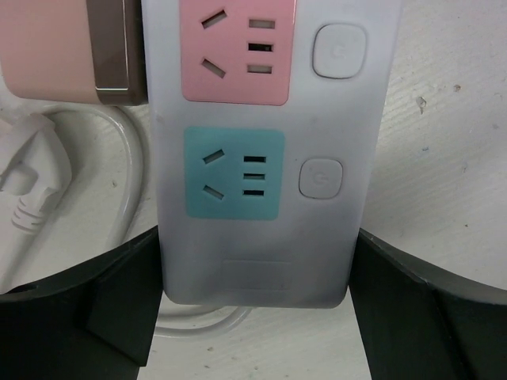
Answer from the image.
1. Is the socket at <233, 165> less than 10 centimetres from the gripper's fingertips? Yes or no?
yes
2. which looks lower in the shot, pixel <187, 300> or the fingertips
pixel <187, 300>
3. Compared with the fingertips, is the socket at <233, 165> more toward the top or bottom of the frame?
top
